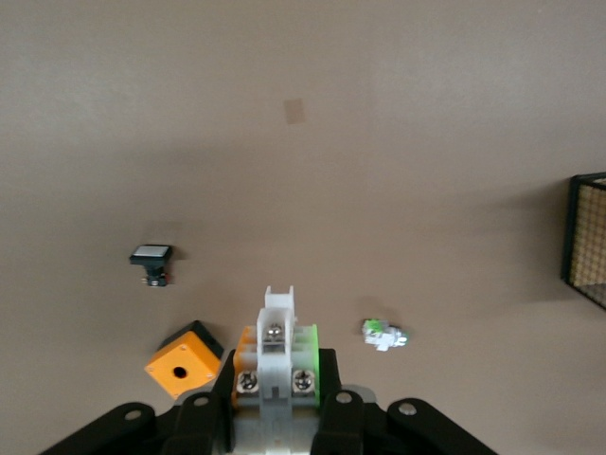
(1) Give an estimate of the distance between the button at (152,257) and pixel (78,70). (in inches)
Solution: Just about 10.0 inches.
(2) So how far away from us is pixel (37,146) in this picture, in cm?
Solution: Estimated at 48.7 centimeters.
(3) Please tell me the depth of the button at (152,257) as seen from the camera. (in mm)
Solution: About 505 millimeters.
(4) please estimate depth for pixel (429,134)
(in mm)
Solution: About 472 millimeters from the camera.
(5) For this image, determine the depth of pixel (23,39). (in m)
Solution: The camera is 0.445 meters from pixel (23,39).
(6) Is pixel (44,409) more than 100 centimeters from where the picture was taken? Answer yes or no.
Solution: no
